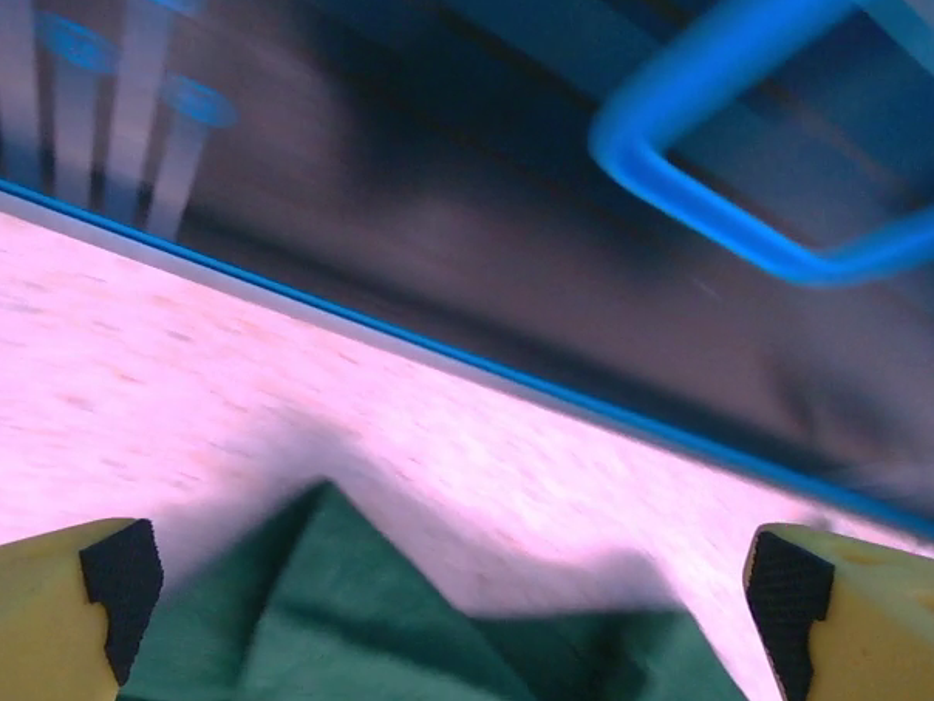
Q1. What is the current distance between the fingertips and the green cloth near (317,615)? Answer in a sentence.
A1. It measures 0.153 metres.

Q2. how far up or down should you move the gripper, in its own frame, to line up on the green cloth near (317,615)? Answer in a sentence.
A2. Shift 0.121 metres down.

